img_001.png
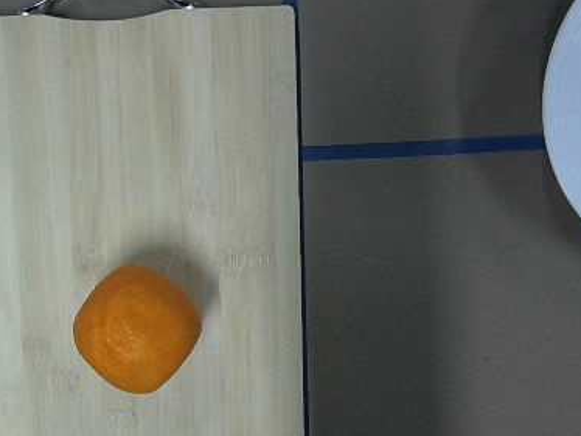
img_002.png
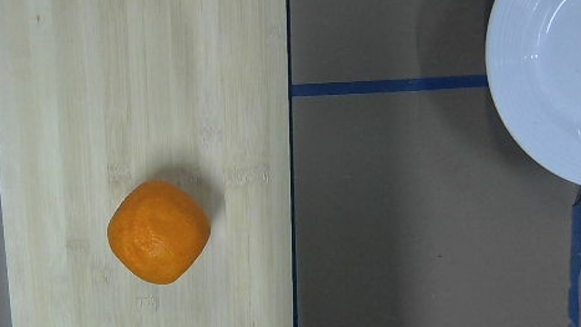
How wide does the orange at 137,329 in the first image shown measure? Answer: 6.7 cm
